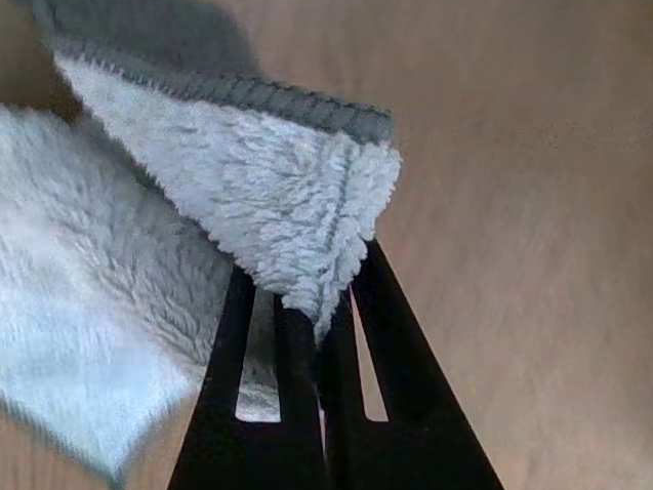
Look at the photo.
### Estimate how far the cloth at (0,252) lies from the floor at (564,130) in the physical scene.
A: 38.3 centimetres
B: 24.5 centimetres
B

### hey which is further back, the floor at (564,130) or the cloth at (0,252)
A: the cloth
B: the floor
B

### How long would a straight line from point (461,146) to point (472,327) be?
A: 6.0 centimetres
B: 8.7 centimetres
B

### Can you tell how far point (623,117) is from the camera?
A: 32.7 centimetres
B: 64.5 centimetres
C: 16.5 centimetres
A

